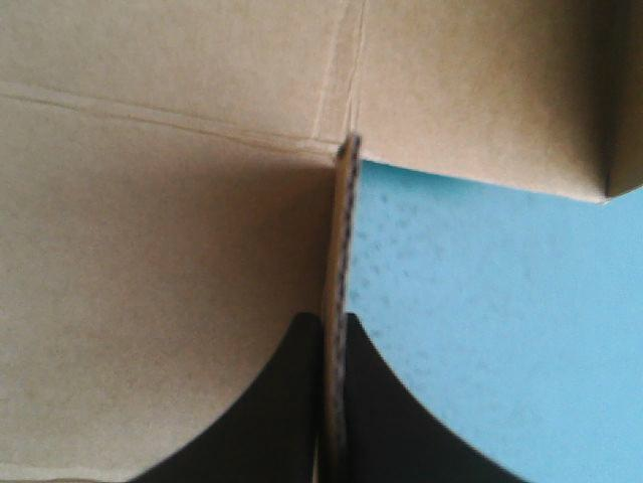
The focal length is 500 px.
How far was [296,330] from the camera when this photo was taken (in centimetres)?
10.6

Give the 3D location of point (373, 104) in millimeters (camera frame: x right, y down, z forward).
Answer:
(20, -42, 184)

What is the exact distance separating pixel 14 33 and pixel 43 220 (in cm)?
5.7

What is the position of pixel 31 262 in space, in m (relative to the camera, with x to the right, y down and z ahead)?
(-0.091, 0.014, 0.158)

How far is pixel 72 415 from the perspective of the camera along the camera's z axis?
0.166 m

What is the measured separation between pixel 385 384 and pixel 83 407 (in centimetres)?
12.6

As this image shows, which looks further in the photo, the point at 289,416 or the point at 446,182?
the point at 446,182

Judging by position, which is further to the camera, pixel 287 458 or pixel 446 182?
pixel 446 182

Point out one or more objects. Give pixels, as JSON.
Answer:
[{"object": "board", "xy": [344, 231]}]

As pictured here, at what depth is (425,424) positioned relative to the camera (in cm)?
7.4

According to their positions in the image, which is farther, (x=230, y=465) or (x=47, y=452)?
(x=47, y=452)

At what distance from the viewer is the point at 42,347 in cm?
16.1

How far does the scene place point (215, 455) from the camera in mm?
64

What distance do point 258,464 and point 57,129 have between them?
13.5cm

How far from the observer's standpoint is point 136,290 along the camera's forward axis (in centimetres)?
16.8

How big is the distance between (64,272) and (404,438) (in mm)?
132

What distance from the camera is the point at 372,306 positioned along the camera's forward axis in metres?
0.203

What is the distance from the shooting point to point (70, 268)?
162 mm
